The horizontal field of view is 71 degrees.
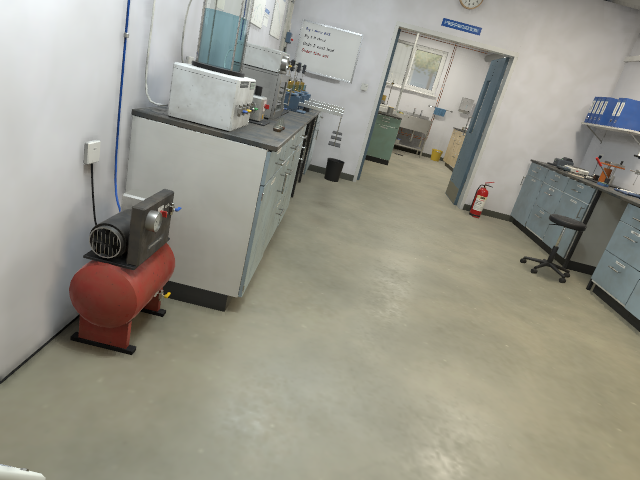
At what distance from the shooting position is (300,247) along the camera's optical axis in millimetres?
3425

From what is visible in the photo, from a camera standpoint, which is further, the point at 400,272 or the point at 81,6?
the point at 400,272

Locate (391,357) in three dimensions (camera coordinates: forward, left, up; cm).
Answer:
(229.6, -36.8, -60.6)

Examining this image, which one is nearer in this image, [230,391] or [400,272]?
[230,391]

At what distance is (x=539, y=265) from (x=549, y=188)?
4.940 feet

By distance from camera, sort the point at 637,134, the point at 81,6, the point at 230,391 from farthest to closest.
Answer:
the point at 637,134 → the point at 230,391 → the point at 81,6

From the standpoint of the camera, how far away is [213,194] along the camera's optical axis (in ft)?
6.913

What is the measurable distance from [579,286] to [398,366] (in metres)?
2.888

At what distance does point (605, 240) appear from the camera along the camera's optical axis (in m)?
4.579

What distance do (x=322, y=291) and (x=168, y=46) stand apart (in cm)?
161.6

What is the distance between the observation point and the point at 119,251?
1.684 m

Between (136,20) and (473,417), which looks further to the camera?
(473,417)

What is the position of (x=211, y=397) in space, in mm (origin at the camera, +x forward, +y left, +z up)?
(1724, 420, -610)

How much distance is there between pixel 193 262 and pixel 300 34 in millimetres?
4409

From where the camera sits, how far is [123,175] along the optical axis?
209.3 cm

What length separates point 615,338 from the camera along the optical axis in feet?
10.688

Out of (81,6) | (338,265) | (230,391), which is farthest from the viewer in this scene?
(338,265)

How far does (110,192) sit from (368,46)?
4584 millimetres

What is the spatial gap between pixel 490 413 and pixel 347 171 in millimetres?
4539

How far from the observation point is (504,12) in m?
5.458

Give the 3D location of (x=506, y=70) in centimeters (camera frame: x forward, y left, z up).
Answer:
(577.7, -241.8, 219.8)

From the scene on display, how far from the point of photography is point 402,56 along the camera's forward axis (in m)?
12.358

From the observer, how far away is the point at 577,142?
5.899 m
